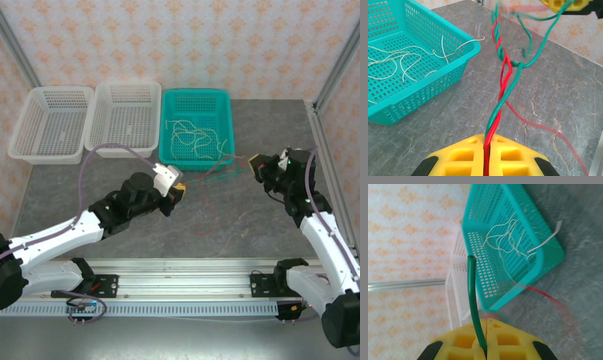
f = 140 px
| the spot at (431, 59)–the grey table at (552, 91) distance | 34 cm |
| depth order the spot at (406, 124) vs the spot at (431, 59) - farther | The spot at (431, 59) |
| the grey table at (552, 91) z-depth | 39 cm |
